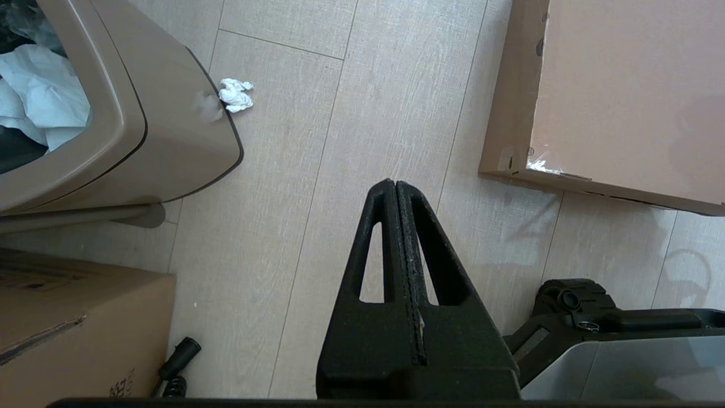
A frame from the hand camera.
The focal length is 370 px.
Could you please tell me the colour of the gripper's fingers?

The gripper's fingers are black.

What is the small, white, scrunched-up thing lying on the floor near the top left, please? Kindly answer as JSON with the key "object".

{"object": "crumpled piece of tissue or paper"}

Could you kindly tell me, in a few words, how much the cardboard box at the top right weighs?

Sorry, I can't tell from the photo.

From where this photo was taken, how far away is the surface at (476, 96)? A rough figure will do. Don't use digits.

Sixty-three centimetres

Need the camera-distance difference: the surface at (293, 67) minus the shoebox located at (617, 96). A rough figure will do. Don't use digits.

Fifteen centimetres

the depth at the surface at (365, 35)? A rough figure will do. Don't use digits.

Sixty-two centimetres

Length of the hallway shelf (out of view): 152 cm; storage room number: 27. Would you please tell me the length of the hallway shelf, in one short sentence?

The hallway shelf is 152 cm long.

